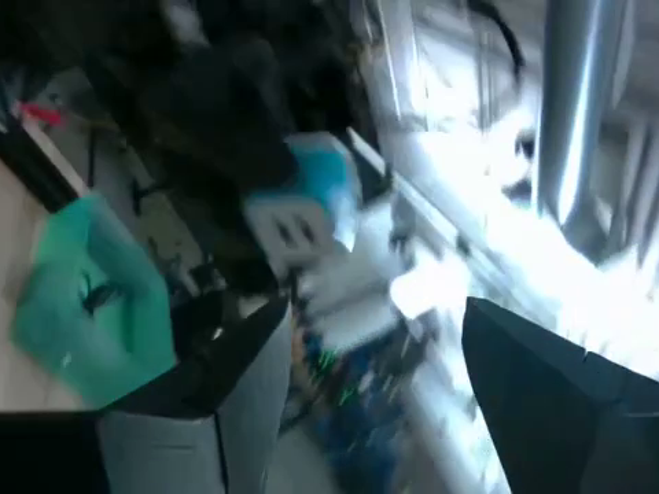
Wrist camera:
which is deeper point (184, 262) or point (483, 48)
1) point (184, 262)
2) point (483, 48)
-> 1)
what is distance of point (588, 410) to the camera
1) 0.21 meters
2) 0.06 meters
3) 0.09 meters
4) 0.14 meters
-> 2)
Point (357, 345) closer than point (558, 124)?
1) No
2) Yes
-> 1)
How far is point (267, 169) from where the picture was taken?
1) 0.26 meters
2) 0.16 meters
-> 2)
What's the camera's distance to point (467, 244)?
1) 1.08 meters
2) 2.03 meters
3) 3.80 meters
-> 3)
